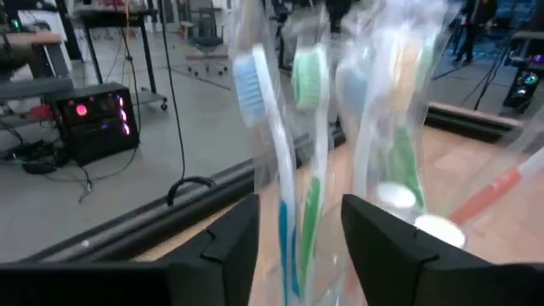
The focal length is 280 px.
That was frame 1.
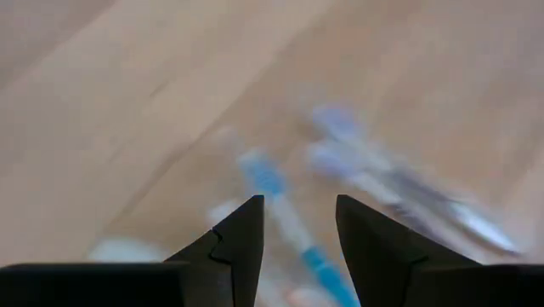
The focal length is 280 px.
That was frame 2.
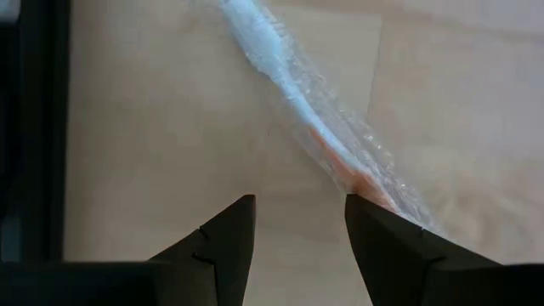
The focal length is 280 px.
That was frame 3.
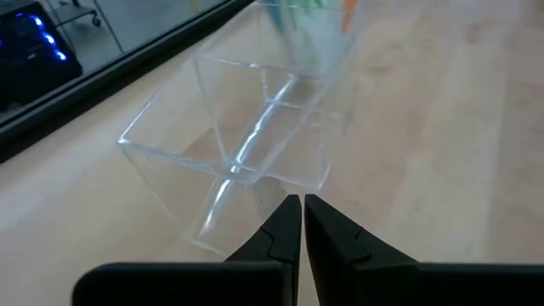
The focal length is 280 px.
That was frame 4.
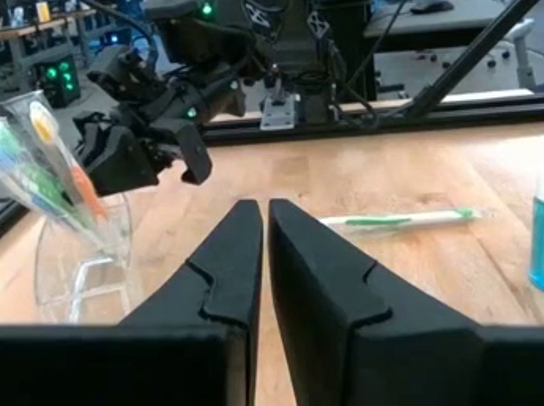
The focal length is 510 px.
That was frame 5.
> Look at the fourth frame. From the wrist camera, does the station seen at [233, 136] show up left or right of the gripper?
Left, judging by the image.
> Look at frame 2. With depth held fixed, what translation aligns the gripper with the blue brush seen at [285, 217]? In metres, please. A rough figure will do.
Slide 0.00 metres left and 0.04 metres down.
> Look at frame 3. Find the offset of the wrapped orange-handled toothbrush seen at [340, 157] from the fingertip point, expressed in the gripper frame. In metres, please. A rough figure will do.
Should be 0.02 metres right, 0.01 metres up and 0.01 metres forward.
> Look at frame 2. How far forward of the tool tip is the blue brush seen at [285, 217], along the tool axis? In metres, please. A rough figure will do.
The blue brush seen at [285, 217] is 0.05 metres ahead.
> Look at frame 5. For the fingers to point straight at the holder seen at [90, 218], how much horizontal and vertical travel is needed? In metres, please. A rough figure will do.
I'd say 0.10 metres left and 0.14 metres down.
